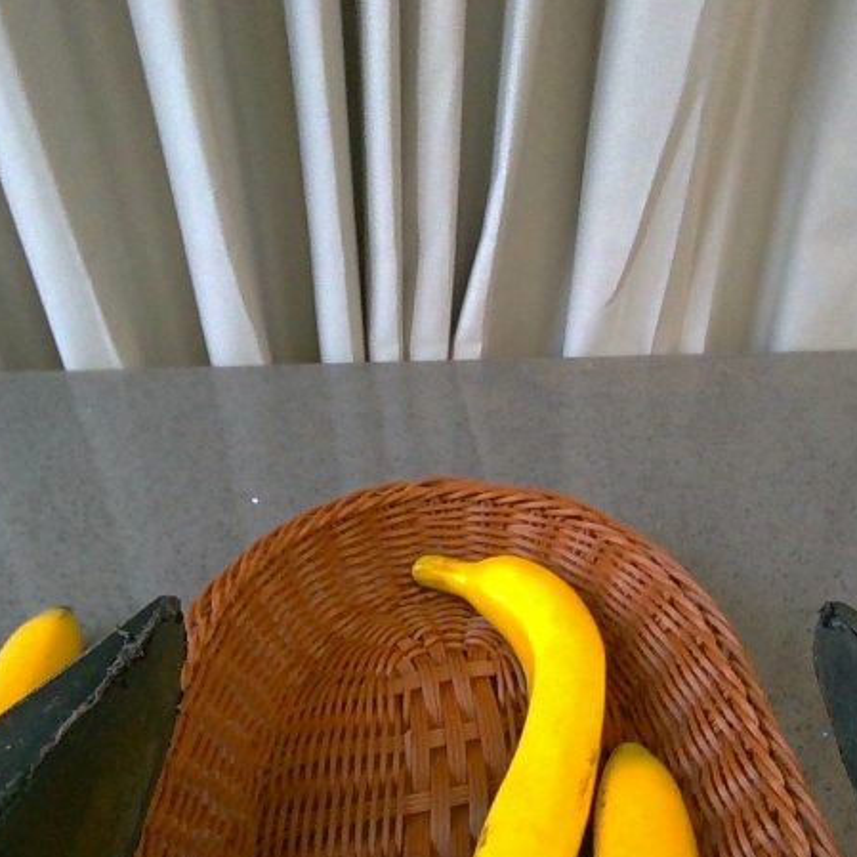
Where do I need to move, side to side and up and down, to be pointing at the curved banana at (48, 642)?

Left: 19.3 cm, down: 18.8 cm

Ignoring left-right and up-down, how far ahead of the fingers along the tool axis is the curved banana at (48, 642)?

Roughly 18.8 cm

